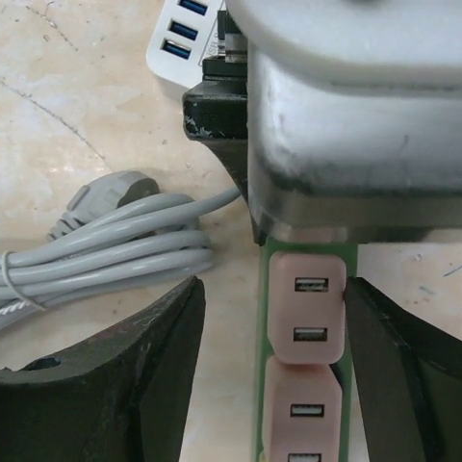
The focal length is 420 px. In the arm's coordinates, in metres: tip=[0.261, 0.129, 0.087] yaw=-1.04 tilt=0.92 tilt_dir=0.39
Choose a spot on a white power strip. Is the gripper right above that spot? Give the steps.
White power strip: at (186, 33)
Going straight down, the gripper lands at: (276, 291)
Error right in the image ≈ -0.035 m
Error up in the image ≈ 0.114 m
Image right, in the arm's axes = (cos(yaw), sin(yaw)) = (cos(-1.04), sin(-1.04)) = (0.506, -0.862)
Image up, in the arm's axes = (-sin(yaw), cos(yaw)) = (0.862, 0.506)
Move = error right * image right + error up * image up = -0.035 * (0.506, -0.862) + 0.114 * (0.862, 0.506) = (0.081, 0.088) m
Target = tip + move = (0.261, 0.129) + (0.081, 0.088) = (0.342, 0.217) m
Distance to move = sqrt(0.081^2 + 0.088^2) = 0.120 m
Lined up (within 0.02 m)? 0.120 >= 0.02, so no
